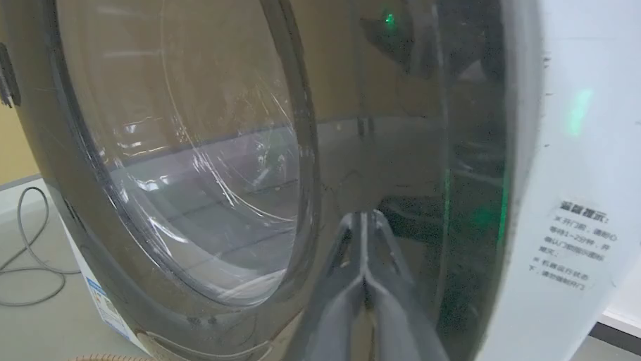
What is the distance between the surface at (19, 262) and the surface at (32, 340), measured point to point? Tell me briefly.
It's about 0.255 meters.
between the surface at (178, 100) and the surface at (608, 12) which is further from camera
Tell me briefly.
That's the surface at (178, 100).
Tell me the distance between the camera and the surface at (0, 118). Tell me briefly.
About 0.883 meters from the camera.
distance camera the surface at (32, 340)
Tell me briefly.
It's about 0.624 meters away.
Is the surface at (625, 144) less than 0.07 meters away from where the picture was taken?
No
Need depth of the surface at (132, 65) from the camera. Tell me briefly.
About 0.343 meters.
